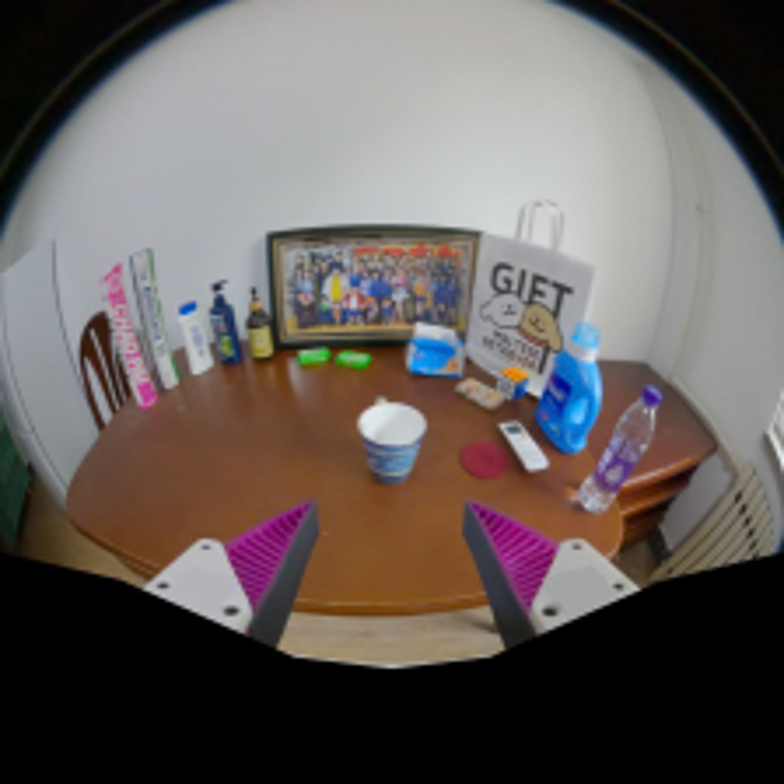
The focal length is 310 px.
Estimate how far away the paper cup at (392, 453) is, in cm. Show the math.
True span: about 12.0 cm
Opposite edges: (392, 404), (392, 481)
Span in pixels = 481 - 404 = 77 px
Depth = focal length * true span / span in pixels = 310 * 12.0 / 77 = 48.3 cm
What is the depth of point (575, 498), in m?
0.434
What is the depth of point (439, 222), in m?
0.760
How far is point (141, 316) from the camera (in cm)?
57.1
